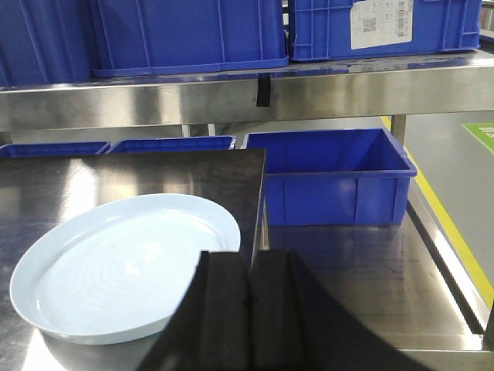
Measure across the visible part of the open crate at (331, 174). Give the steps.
True size ≈ 30.2 cm
Edges: (331, 130), (333, 225)
Size in the image = √((333 - 331)² + (225 - 130)²) = 95 px
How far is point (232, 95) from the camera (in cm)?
52.2
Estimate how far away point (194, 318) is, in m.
0.086
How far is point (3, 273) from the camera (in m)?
0.352
